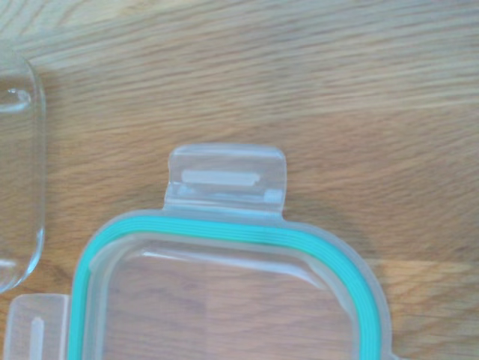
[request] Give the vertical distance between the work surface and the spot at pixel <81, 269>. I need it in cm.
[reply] 0.0
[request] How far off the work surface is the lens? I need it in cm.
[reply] 16.1
